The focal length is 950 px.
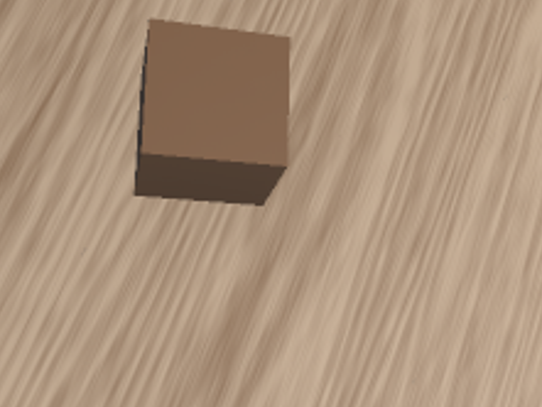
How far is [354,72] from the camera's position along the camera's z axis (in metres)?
0.46

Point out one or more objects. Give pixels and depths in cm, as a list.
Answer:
- cube [212, 114]: 38.1 cm

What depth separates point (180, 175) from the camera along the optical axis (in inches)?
15.55

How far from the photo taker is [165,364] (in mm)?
406

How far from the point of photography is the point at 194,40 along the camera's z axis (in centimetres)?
38.8

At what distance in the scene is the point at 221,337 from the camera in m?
0.41

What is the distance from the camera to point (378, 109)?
45.7 centimetres

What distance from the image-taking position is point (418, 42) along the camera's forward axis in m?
0.47

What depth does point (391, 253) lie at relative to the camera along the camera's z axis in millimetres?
437
